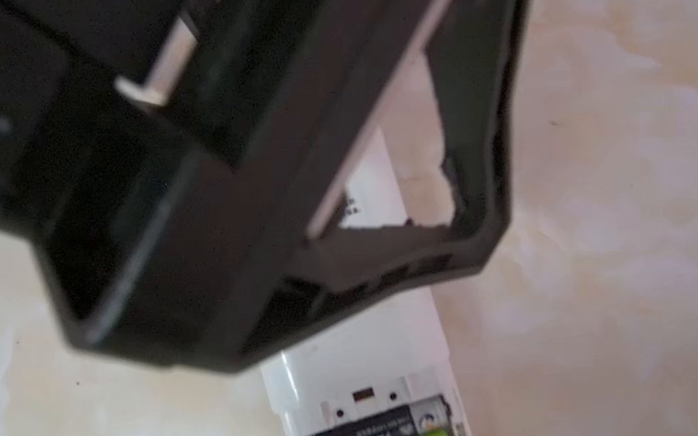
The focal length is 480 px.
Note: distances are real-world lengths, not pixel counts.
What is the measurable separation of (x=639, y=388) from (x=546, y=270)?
0.041 meters

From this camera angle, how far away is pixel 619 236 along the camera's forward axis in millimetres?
158

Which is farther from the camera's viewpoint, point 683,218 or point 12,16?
point 683,218

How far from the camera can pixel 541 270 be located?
15.7 cm

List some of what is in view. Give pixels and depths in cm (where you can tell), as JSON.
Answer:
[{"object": "remote", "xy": [364, 359]}, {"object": "dark battery", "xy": [364, 432], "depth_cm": 13.2}]

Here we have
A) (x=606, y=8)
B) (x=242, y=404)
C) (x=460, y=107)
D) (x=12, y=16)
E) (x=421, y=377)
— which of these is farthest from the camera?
(x=606, y=8)

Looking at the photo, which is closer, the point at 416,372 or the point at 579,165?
the point at 416,372

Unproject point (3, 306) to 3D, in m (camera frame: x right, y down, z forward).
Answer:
(-0.133, 0.032, 0.173)

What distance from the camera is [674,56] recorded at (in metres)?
0.172

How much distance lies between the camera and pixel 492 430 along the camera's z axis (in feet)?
0.476

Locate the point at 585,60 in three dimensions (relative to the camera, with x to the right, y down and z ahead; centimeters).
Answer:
(7.9, -4.9, 17.5)

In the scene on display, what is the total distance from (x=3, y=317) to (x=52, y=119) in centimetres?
16.9

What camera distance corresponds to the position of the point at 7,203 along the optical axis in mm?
46

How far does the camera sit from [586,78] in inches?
6.81

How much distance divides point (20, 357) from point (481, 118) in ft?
0.590

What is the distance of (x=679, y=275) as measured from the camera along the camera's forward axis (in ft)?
0.502

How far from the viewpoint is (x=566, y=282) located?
6.12 inches

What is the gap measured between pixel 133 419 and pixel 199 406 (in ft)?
0.081
